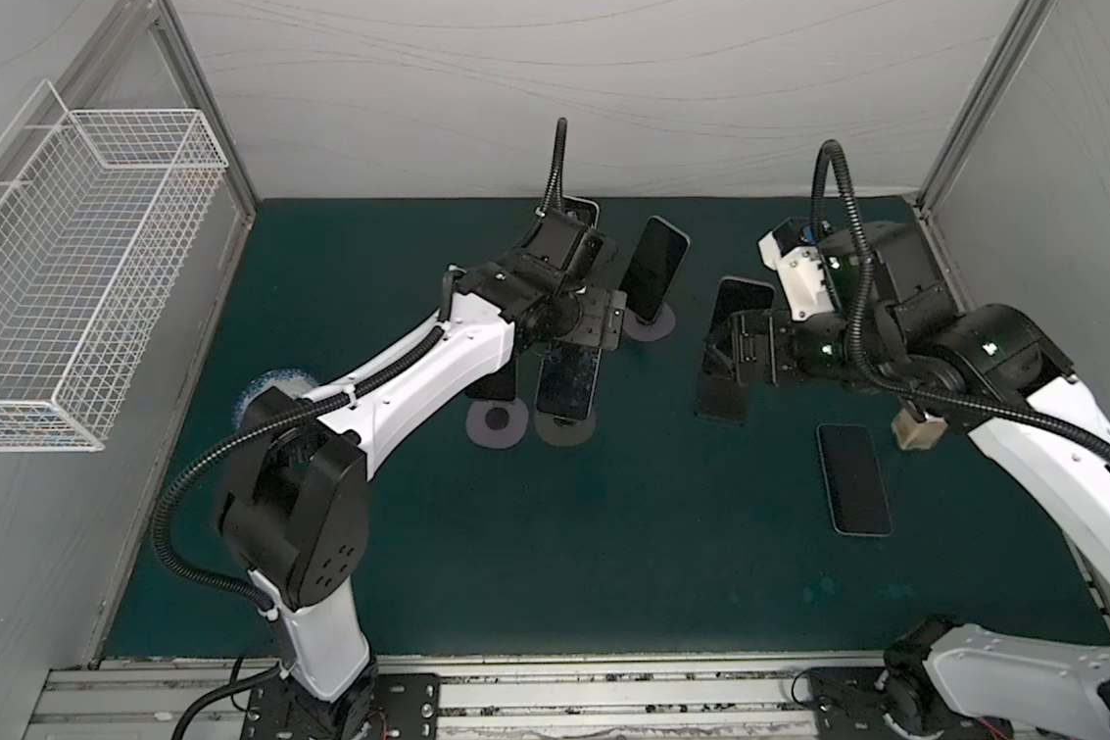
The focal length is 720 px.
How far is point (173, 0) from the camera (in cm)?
98.1
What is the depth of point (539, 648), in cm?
79.1
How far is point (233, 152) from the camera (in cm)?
117.0
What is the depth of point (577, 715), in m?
0.76
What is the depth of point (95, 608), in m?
0.86
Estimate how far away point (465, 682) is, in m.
0.78
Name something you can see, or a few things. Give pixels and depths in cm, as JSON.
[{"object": "centre cracked phone", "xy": [570, 389], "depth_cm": 91.6}, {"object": "grey round stand", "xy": [560, 431], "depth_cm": 97.0}, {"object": "grey round stand", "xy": [495, 422], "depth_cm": 98.1}, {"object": "aluminium base rail", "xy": [724, 714], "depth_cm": 76.4}, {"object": "white wire basket", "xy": [16, 321], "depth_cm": 68.9}, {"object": "black stand", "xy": [724, 397], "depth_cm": 101.6}]
